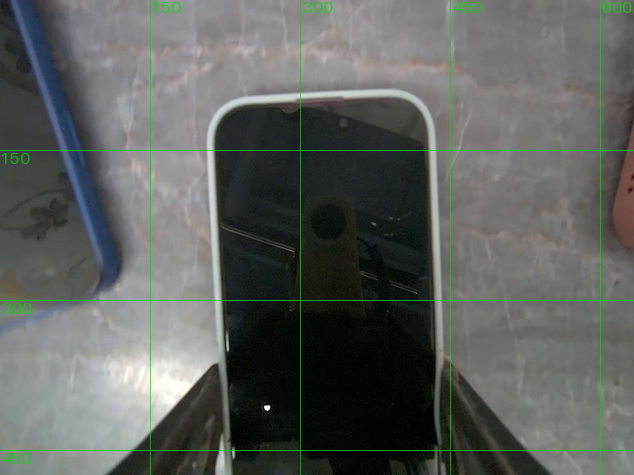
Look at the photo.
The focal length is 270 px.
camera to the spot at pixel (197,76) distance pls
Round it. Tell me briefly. Somewhere near 10 centimetres.
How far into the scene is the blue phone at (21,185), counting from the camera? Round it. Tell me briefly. Close to 9 centimetres.
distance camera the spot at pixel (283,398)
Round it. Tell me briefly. It's about 9 centimetres away.
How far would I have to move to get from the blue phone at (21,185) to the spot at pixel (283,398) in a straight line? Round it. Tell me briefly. Best guess: 11 centimetres.
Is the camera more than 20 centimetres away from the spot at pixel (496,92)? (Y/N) N
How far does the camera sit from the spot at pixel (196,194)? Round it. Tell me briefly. About 10 centimetres.
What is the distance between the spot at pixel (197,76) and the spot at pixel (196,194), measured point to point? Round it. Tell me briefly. Estimated: 4 centimetres.
